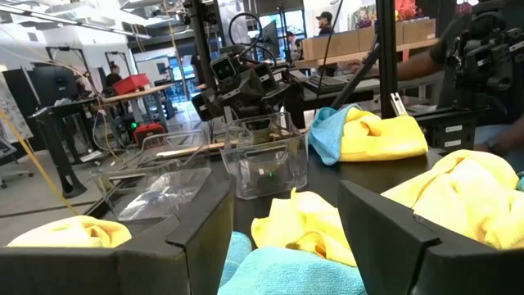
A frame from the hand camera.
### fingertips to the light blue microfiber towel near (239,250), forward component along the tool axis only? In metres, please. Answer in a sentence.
Along the tool axis, the light blue microfiber towel near (239,250) sits beyond the tool tip by 0.174 metres.

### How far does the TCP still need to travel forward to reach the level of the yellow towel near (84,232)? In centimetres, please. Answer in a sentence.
The forward offset of the yellow towel near (84,232) from the gripper's fingertips along the tool axis is 18.6 centimetres.

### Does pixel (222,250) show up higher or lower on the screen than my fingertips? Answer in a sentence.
Pixel (222,250) is lower in the camera image.

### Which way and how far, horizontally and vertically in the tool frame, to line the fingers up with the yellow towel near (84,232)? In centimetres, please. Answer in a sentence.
The gripper should go 24.3 centimetres to the left and 16.1 centimetres down.

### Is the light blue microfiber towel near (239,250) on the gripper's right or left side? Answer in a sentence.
Measured against the claw, the light blue microfiber towel near (239,250) lies left.

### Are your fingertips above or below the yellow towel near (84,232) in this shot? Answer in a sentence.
In the shot, the fingertips are above the yellow towel near (84,232).

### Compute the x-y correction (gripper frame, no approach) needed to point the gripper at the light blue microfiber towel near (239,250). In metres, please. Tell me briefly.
Shift 0.042 metres to the left and 0.177 metres down.

